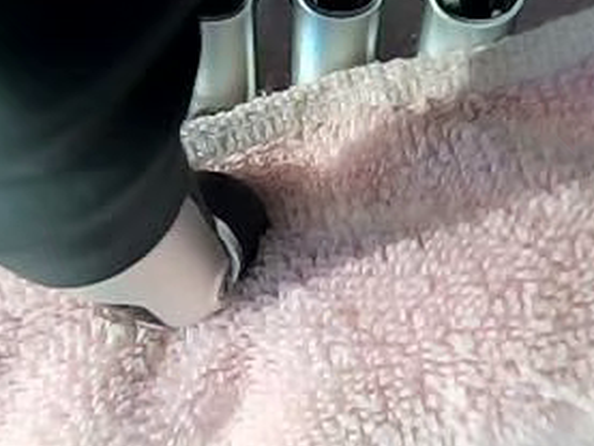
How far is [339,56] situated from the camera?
120 mm

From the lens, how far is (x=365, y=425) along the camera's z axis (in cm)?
9.2

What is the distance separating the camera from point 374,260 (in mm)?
101

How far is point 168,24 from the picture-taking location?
6.2cm

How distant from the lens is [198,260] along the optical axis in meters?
0.083

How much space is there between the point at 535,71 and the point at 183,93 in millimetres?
66

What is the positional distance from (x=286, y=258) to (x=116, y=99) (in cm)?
4.6

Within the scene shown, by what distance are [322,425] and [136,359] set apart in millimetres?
29

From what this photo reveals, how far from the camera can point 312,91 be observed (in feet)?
0.374

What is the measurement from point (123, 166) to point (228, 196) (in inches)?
1.19

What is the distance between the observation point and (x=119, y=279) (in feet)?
0.279

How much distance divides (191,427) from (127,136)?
0.048 m

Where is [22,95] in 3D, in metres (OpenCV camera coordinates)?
(-0.022, -0.010, 0.054)

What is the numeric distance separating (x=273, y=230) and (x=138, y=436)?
3.7cm

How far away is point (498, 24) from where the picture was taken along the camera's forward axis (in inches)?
4.43

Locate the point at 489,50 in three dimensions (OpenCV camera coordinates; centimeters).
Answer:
(3.2, -2.8, 11.5)

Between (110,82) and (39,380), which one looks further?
(39,380)

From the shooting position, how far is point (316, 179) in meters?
0.107

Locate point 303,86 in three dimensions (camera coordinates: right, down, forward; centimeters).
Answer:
(0.1, -2.3, 11.4)
